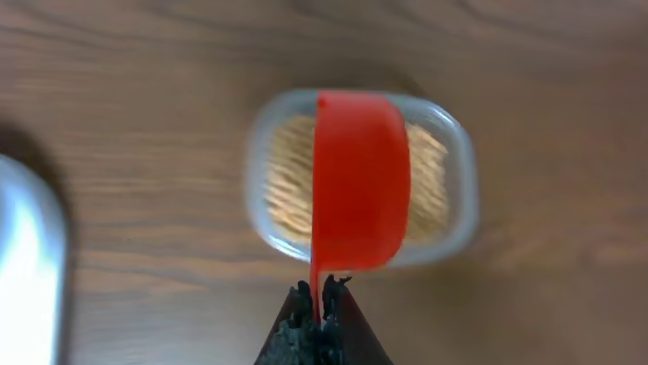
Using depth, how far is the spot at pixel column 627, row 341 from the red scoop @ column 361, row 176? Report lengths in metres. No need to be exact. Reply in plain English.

Estimated: 0.43 meters.

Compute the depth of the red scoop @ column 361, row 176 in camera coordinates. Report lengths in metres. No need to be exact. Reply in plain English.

Maybe 0.10 meters.

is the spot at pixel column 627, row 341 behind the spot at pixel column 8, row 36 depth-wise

yep

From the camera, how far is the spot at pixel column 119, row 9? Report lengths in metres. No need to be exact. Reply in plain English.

0.32 meters.

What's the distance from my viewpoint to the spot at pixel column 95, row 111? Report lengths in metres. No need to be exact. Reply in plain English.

Roughly 0.30 meters.

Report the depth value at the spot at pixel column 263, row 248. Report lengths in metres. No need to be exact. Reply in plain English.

Close to 0.31 meters.

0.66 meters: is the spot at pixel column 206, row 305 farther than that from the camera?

nope

